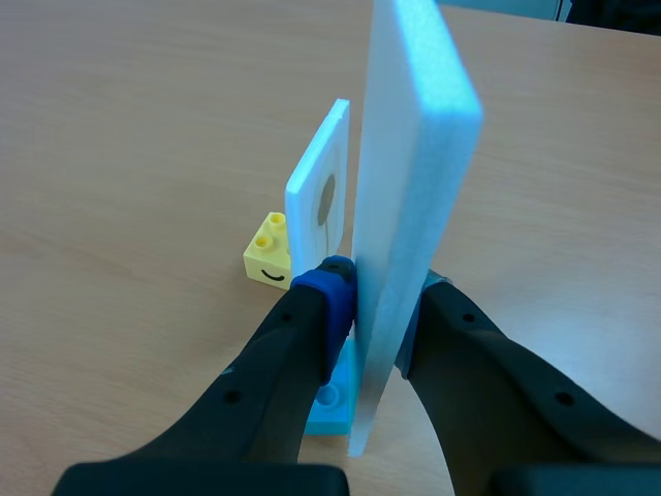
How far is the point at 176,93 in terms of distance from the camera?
0.299 m

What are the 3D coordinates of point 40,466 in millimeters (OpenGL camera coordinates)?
(-109, -78, -150)

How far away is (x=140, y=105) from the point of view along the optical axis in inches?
11.34

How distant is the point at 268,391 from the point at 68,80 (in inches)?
13.32

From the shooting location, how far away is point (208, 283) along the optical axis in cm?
20.2

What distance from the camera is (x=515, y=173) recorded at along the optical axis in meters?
0.261

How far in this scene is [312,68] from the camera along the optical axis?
1.080ft

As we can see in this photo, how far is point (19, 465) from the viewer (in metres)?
0.149

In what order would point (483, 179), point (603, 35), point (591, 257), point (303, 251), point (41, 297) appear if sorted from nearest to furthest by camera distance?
point (303, 251) → point (41, 297) → point (591, 257) → point (483, 179) → point (603, 35)

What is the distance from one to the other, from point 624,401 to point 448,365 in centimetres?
13.3

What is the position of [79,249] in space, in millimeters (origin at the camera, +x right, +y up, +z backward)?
(-133, 3, -211)

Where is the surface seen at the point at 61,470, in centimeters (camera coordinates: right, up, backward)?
(-10.1, -8.0, -14.9)

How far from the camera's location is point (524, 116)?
0.989 ft

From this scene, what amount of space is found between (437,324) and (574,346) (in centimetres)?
13.0

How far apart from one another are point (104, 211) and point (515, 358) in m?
0.227

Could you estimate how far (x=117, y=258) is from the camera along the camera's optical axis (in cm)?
20.8

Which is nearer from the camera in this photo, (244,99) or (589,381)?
(589,381)

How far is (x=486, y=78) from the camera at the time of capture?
33.2 centimetres

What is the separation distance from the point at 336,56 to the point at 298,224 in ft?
0.869

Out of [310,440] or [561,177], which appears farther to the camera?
[561,177]

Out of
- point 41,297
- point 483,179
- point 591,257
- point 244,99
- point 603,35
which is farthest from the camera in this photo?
point 603,35

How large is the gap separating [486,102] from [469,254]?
0.155m

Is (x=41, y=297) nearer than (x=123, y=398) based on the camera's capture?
No
